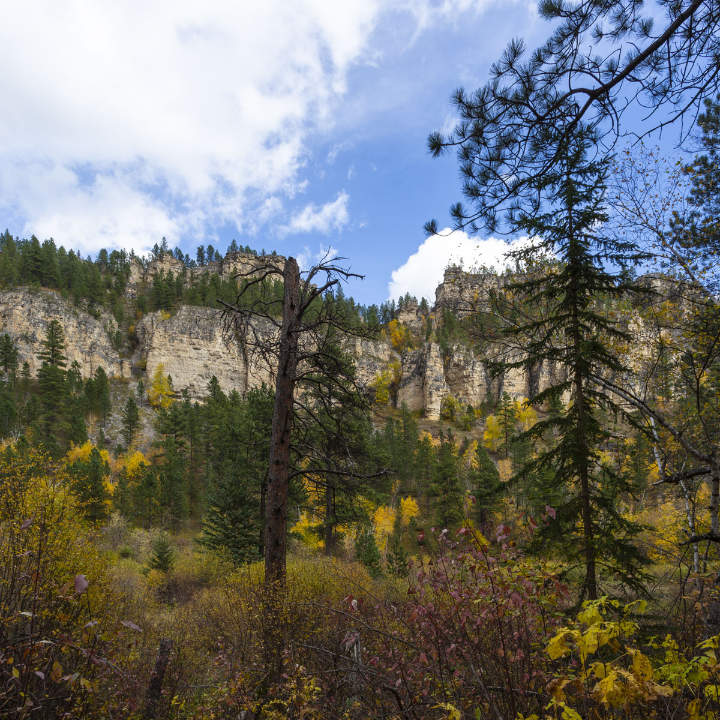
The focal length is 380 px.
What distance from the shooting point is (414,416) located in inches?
2904

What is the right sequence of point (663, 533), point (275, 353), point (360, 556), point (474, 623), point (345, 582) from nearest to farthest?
point (474, 623) < point (275, 353) < point (345, 582) < point (663, 533) < point (360, 556)

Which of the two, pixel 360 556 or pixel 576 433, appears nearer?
pixel 576 433

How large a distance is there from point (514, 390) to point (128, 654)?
256 feet

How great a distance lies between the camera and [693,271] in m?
5.94

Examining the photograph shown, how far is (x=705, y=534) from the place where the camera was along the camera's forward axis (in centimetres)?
266

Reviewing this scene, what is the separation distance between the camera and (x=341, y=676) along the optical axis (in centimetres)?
491

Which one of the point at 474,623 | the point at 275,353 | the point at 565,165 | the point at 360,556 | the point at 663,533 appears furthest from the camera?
the point at 360,556

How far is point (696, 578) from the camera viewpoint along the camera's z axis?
3.18m

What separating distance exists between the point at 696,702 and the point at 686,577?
65.8 inches

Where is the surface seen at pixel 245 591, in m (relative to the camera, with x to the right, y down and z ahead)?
(-2.09, 4.21, 6.88)

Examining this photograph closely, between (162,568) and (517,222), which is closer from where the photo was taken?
(517,222)

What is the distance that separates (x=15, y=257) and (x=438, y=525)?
87723 mm

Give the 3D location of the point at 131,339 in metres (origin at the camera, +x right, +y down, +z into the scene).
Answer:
(-45.65, -4.14, 75.75)

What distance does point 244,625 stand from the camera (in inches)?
260

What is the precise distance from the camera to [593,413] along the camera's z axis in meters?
6.84

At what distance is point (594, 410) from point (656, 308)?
2.17 meters

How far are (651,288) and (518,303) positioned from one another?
2063 millimetres

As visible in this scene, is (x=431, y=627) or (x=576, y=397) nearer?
(x=431, y=627)

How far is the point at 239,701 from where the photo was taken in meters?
3.77

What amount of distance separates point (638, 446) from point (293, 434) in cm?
694

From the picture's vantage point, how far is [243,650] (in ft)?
17.2

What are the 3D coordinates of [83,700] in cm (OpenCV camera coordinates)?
(-246, 302, 337)
